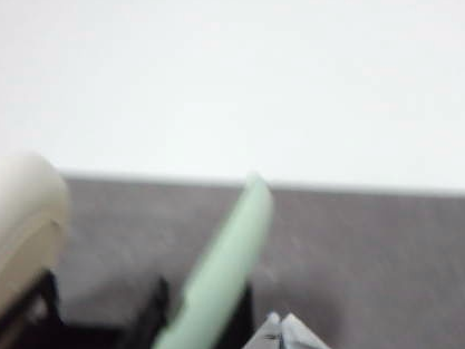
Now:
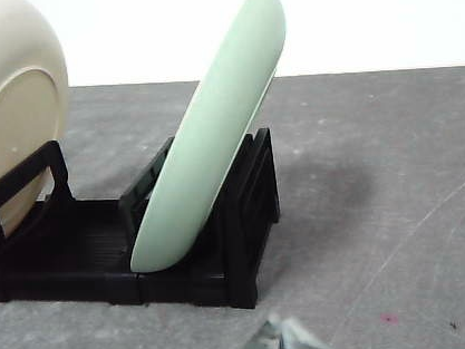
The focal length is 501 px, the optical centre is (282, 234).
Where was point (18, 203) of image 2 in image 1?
[11, 331]
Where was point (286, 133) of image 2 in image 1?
[263, 252]
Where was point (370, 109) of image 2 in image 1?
[342, 233]
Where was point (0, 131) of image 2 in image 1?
[6, 278]
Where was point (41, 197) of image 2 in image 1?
[32, 320]
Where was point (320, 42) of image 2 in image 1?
[299, 161]
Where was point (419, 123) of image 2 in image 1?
[385, 253]
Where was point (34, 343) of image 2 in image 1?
out of view
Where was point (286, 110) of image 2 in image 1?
hidden
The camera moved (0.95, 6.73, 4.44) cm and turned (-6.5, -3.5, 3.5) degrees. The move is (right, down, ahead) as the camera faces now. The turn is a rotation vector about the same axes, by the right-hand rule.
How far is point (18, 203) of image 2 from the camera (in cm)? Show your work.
Same point in image 1: (11, 331)
Lens distortion: small
Without the rotation = (11, 331) rotated by (6.5, 3.5, -3.5) degrees = (58, 286)
Parallax in y = 286 - 203 = 83 px
Pixels from centre = 286 - 234 = 52 px
Depth = (focal length · move down - pixels from centre · move ahead) / parallax = (501 · 6.73 - 52 · 4.44) / 83 = (3371.73 - 230.88) / 83 = 3140.85 / 83 = 37.8 cm
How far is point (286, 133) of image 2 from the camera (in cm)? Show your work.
Same point in image 1: (263, 252)
Lens distortion: small
Without the rotation = (263, 252) rotated by (6.5, 3.5, -3.5) degrees = (293, 195)
Parallax in y = 195 - 133 = 62 px
Pixels from centre = 195 - 234 = -39 px
Depth = (focal length · move down - pixels from centre · move ahead) / parallax = (501 · 6.73 - (-39) · 4.44) / 62 = (3371.73 - (-173.16)) / 62 = 3544.89 / 62 = 57.2 cm
